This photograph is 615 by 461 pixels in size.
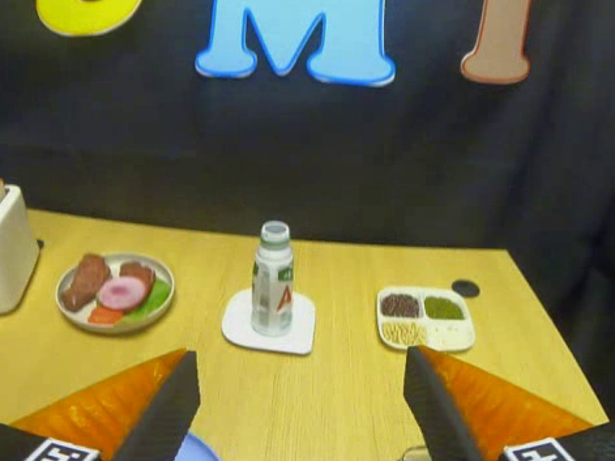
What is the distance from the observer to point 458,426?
0.094 metres

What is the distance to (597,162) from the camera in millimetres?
724

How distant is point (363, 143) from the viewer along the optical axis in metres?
0.766

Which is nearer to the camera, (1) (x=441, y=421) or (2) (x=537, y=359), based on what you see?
(1) (x=441, y=421)

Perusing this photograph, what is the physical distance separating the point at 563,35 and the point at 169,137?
2.616 ft

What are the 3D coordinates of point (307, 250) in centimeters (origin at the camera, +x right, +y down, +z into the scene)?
(0.0, 4.9, 91.3)

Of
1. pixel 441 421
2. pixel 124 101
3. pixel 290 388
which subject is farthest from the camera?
pixel 124 101

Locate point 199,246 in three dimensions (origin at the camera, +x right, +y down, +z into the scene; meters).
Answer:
(-0.224, 0.040, 0.867)

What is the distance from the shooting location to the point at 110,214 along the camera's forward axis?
2.919 ft

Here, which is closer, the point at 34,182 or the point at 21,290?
the point at 21,290

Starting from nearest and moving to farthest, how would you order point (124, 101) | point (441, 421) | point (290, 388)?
point (441, 421)
point (290, 388)
point (124, 101)

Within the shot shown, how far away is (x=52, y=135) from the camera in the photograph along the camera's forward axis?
772 millimetres

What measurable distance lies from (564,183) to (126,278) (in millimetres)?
879

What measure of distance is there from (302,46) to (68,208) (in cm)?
66.4

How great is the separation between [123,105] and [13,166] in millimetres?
361

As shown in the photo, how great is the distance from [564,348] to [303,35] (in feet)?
2.581

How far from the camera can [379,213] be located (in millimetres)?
858

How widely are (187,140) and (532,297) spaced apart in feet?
2.542

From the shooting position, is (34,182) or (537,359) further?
(34,182)

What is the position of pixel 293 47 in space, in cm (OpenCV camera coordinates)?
(-2.5, -35.3, 66.3)

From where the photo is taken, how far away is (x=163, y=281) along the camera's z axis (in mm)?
734

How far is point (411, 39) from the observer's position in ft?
2.107

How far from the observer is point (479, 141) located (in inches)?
29.81
